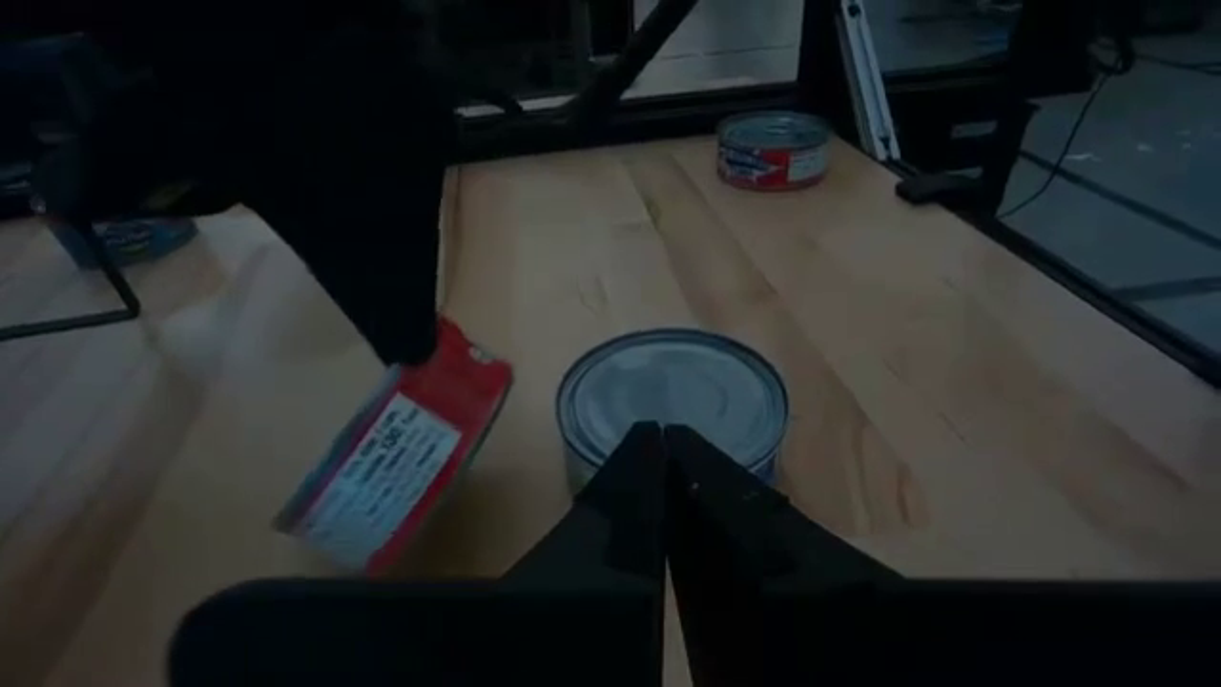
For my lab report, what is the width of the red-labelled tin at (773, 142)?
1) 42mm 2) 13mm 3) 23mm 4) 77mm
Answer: 4) 77mm
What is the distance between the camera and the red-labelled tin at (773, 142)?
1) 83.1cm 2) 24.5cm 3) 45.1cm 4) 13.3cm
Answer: 3) 45.1cm
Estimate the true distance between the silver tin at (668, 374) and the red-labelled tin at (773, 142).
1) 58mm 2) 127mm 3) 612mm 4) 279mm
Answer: 4) 279mm
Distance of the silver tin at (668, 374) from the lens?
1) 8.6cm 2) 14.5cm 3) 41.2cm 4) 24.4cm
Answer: 4) 24.4cm
